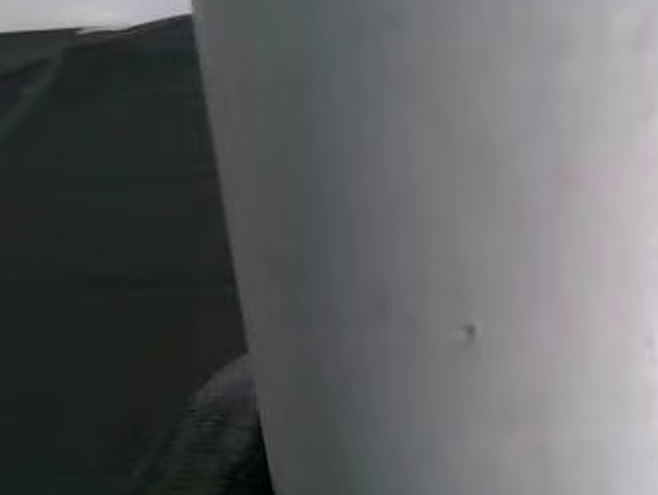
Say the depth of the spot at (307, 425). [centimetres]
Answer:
It's roughly 5.8 centimeters from the lens.
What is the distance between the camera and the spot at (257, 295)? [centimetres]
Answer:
Its depth is about 5.8 centimeters.
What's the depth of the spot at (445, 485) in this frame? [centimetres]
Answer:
5.5 centimeters.
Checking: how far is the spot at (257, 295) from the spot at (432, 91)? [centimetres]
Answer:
Roughly 2.0 centimeters in a straight line.
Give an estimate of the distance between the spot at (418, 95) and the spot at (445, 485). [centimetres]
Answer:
Around 2.6 centimeters, point to point.
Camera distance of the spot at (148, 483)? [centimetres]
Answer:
Roughly 6.7 centimeters from the viewpoint.
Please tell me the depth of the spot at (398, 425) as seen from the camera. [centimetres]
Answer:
I'd estimate 5.4 centimeters.
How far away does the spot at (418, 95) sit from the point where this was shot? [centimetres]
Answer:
About 4.9 centimeters from the camera.
